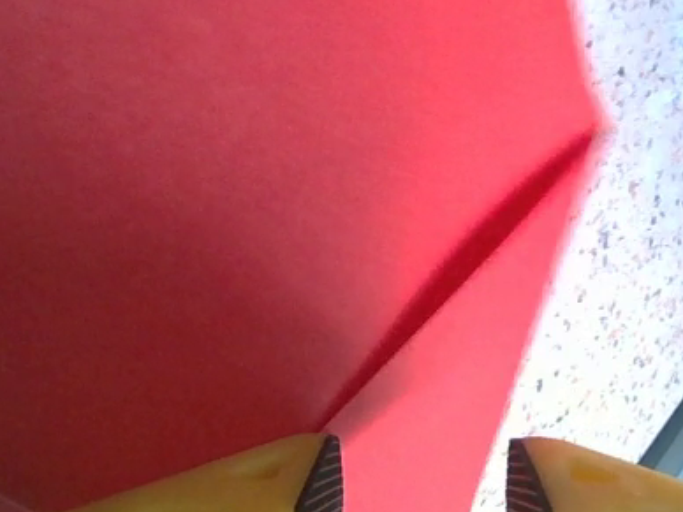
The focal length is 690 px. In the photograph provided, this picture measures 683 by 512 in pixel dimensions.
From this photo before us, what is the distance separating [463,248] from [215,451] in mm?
60

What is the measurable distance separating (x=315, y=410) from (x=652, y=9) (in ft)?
0.410

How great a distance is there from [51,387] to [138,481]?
0.81 inches

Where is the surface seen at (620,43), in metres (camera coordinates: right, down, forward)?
(0.066, -0.050, 0.153)

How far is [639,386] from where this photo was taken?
21.6cm

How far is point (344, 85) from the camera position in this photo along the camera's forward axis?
0.105 metres

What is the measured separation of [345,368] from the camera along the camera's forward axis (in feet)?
0.400

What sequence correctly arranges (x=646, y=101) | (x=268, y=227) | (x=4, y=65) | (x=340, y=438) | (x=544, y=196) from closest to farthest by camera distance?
(x=4, y=65) < (x=268, y=227) < (x=340, y=438) < (x=544, y=196) < (x=646, y=101)

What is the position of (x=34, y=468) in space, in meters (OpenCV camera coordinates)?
(-0.038, 0.026, 0.090)

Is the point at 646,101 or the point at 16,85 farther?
the point at 646,101

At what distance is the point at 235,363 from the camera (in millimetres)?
106

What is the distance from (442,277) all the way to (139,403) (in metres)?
0.061

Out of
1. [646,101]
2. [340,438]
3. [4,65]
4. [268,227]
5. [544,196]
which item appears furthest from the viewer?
[646,101]

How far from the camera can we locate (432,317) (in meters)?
0.135

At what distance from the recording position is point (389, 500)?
0.466 ft

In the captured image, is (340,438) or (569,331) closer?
(340,438)

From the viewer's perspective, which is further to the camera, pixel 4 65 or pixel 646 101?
pixel 646 101

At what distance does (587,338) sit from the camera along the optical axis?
0.596 feet

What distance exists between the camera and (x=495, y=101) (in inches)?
5.07

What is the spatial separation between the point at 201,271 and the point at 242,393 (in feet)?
0.072

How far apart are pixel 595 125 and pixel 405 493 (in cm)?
9.3

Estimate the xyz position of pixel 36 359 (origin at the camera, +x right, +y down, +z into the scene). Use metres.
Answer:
(-0.036, 0.012, 0.086)

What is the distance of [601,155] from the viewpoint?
0.528ft
